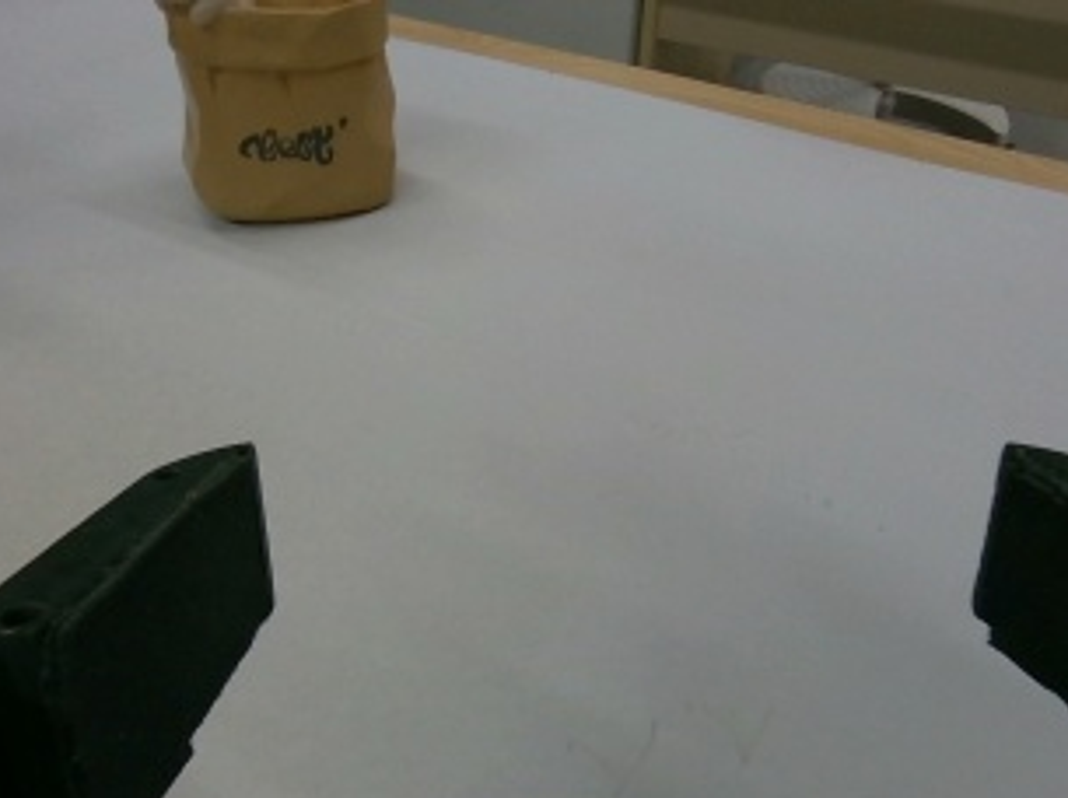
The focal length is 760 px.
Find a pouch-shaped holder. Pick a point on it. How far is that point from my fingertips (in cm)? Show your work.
Where the fingertips would meet: at (612, 463), depth ≈ 11.2 cm
Pouch-shaped holder: at (288, 145), depth ≈ 27.1 cm
Ahead = object depth - fingertip depth = 27.1 - 11.2 = 15.9 cm
Right of the fingertips ≈ -10.3 cm
Down from the fingertips ≈ -10.4 cm
Distance = sqrt(ahead^2 + right^2 + down^2) = sqrt(15.9^2 + (-10.3)^2 + (-10.4)^2) = 21.6 cm
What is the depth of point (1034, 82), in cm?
117.3
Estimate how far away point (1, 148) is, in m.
0.338
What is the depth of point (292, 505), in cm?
19.3
